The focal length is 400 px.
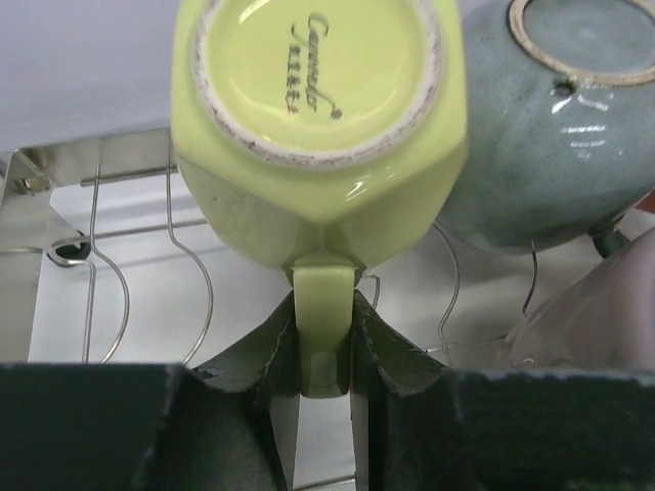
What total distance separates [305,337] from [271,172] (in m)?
0.05

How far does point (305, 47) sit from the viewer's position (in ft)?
0.30

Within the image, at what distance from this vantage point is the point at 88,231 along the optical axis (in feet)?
0.82

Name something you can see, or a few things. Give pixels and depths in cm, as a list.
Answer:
- pale green mug (318, 114): 9.0 cm
- dish rack (107, 257): 24.3 cm
- grey-blue mug (553, 134): 12.0 cm

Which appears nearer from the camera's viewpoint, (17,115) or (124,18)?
(124,18)

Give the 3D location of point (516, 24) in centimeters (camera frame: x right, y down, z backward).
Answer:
(6.1, -7.3, -12.8)

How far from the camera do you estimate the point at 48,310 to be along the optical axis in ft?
0.74

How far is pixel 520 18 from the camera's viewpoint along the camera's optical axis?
0.13 meters

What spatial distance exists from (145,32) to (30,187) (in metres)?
0.13

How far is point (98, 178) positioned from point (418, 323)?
18.7 centimetres

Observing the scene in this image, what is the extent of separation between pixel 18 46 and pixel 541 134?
297 millimetres

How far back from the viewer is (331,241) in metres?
0.10

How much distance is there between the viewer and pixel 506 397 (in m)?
0.03

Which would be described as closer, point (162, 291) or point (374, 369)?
point (374, 369)

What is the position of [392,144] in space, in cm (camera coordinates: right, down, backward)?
(1.4, -2.3, -8.9)

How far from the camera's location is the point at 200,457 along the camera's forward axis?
43 millimetres

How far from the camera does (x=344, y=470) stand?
0.606 feet

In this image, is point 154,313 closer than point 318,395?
No
